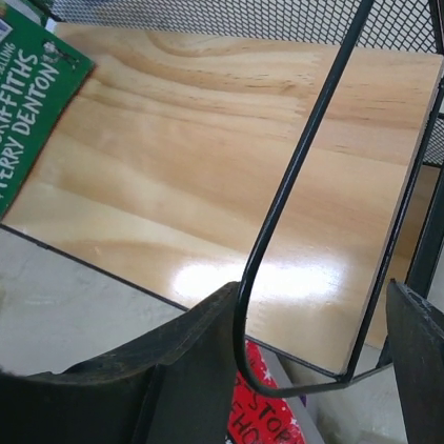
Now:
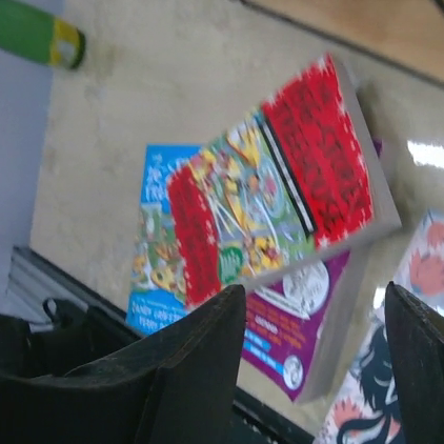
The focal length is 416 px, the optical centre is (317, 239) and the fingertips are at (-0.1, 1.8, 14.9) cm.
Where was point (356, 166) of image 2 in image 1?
[291, 428]
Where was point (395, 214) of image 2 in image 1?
out of view
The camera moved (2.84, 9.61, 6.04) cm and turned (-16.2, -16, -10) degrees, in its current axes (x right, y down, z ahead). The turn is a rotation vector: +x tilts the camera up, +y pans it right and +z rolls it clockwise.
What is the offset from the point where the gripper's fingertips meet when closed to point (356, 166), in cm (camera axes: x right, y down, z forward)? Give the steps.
Same point in image 1: (291, 428)
Lens distortion: small
Corrected for the turn = (291, 428) rotated by (16.2, 16, 10) degrees = (385, 304)
Shift in y = 304 - 166 = 138 px
Pixels from centre = 304 - 239 = 65 px
Depth = (focal length * move down - pixels from centre * move ahead) / shift = (416 * 9.61 - 65 * 6.04) / 138 = (3997.76 - 392.6) / 138 = 3605.16 / 138 = 26.1 cm
Right of the camera = (x - centre x) * depth / focal length = (356 - 317) * 26.1 / 416 = 2.4 cm
Down from the camera = (y - centre y) * depth / focal length = (166 - 239) * 26.1 / 416 = -4.6 cm
From the fingertips = (right, down, depth) - fingertips = (2.4, -4.6, 26.1) - (-0.1, 1.8, 14.9) = (2.5, -6.4, 11.2) cm
If I closed now, would that point be between the fingertips? no
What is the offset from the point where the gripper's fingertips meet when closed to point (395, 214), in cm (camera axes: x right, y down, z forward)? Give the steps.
Same point in image 1: out of view, so can't triangulate
Depth: about 26.4 cm
Right of the camera = (x - centre x) * depth / focal length = (395 - 317) * 26.4 / 416 = 4.9 cm
Down from the camera = (y - centre y) * depth / focal length = (214 - 239) * 26.4 / 416 = -1.6 cm
From the fingertips = (right, down, depth) - fingertips = (4.9, -1.6, 26.4) - (-0.1, 1.8, 14.9) = (5.0, -3.4, 11.5) cm
If I closed now, would that point be between the fingertips? no
